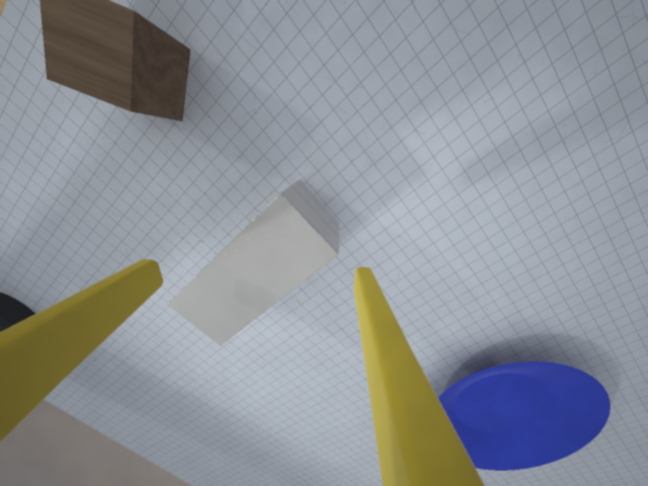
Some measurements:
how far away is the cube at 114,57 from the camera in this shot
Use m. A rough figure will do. 0.10
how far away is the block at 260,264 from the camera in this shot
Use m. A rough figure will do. 0.12
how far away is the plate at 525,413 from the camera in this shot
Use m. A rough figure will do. 0.22
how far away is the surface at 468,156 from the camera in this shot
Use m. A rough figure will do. 0.15
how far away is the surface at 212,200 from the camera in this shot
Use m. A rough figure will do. 0.17
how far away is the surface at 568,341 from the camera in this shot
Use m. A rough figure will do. 0.19
